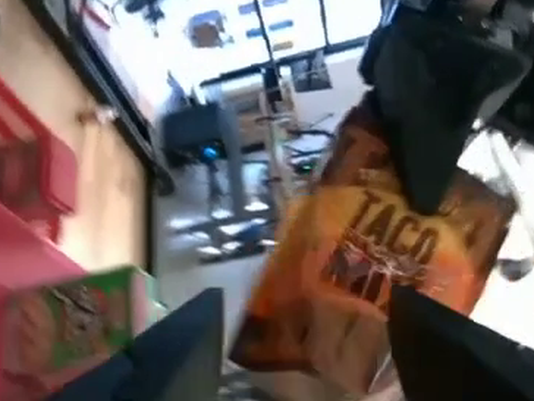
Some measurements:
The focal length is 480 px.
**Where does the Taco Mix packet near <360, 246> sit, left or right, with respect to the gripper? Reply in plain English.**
The answer is right.

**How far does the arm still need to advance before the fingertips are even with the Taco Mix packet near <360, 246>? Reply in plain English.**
6.8 cm from the fingertips.

